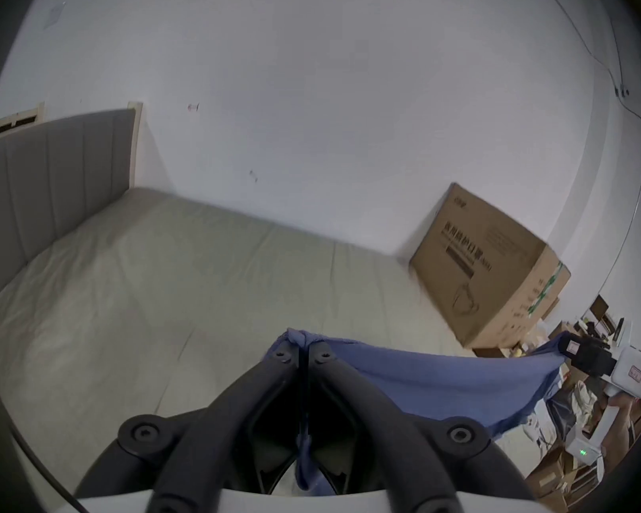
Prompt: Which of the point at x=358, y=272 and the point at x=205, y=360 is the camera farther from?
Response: The point at x=358, y=272 is deeper.

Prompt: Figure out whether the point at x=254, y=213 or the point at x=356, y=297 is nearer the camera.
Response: The point at x=356, y=297 is closest.

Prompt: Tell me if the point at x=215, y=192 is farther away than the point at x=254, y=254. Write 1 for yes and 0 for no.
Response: 1

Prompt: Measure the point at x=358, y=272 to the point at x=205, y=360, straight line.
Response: approx 659 millimeters

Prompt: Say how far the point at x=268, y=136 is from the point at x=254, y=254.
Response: It's about 483 millimeters.

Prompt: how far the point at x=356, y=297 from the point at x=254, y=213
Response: The distance is about 584 millimeters.

